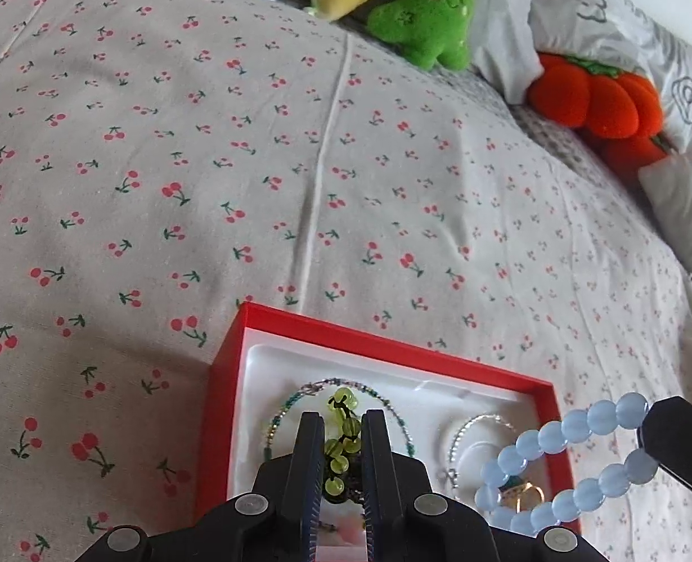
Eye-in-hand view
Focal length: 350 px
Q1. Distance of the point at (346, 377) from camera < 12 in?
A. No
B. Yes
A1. B. Yes

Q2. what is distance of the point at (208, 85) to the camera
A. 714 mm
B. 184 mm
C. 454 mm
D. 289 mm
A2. D. 289 mm

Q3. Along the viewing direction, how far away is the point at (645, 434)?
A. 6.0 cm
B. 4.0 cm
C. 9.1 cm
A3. C. 9.1 cm

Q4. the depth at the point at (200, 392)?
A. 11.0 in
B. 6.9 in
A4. B. 6.9 in

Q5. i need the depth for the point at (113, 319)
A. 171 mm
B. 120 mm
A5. A. 171 mm

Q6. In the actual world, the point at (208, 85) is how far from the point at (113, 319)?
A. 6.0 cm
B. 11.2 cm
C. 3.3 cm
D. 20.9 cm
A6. D. 20.9 cm

